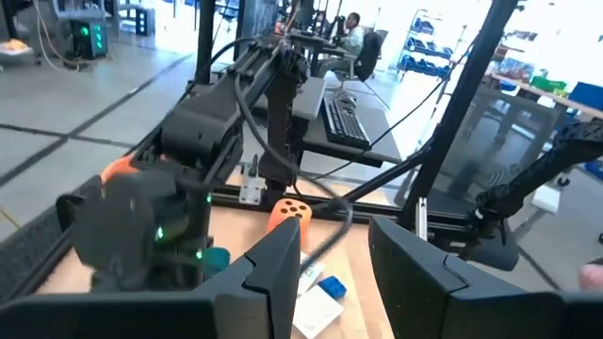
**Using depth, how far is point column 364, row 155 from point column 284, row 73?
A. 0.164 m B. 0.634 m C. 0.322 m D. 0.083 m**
B

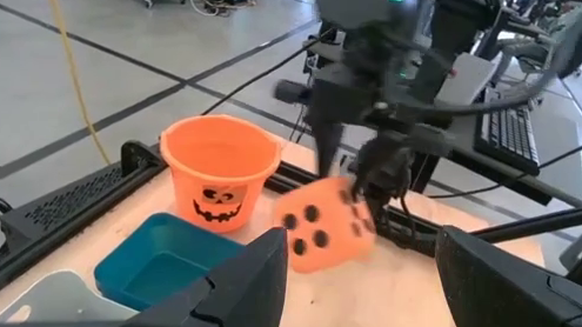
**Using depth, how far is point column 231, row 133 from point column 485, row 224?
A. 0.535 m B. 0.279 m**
A

